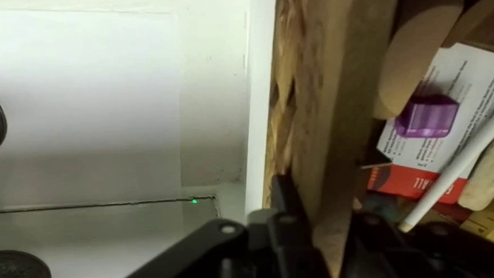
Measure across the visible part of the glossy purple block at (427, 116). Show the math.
Actual span ≈ 2.2 cm
Edge pixels: (427, 95), (427, 137)
Span in the image = 137 − 95 = 42 px
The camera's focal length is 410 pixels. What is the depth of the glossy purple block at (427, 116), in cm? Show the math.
Distance = focal length × actual span ÷ span in the image = 410 × 2.2 ÷ 42 = 21.5 cm
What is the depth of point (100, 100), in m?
0.43
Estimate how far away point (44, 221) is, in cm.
49.9
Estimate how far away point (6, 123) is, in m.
0.43
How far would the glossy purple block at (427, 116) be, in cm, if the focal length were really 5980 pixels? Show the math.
Distance = focal length × actual span ÷ span in the image = 5980 × 2.2 ÷ 42 = 313.2 cm
